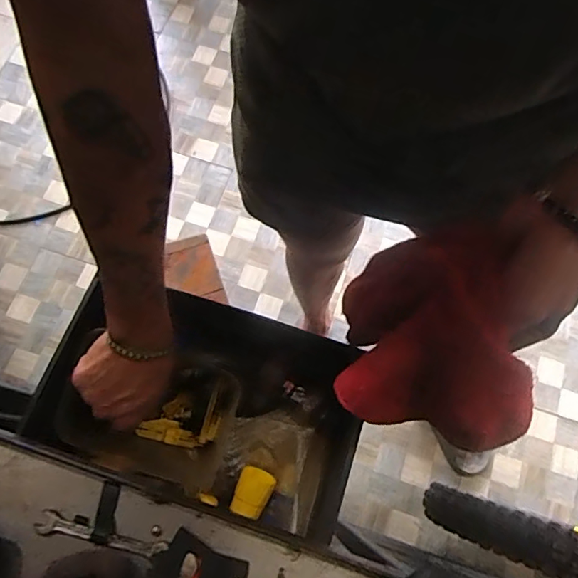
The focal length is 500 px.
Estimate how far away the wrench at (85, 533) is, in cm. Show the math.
Edge pixels: (36, 523), (165, 550)
True span across the view ≈ 8.8 cm
Span in the image = sqrt((165 - 36)^2 + (550 - 523)^2) = 132 px
Distance from the camera = focal length * true span / span in the image = 500 * 8.8 / 132 = 33.3 cm
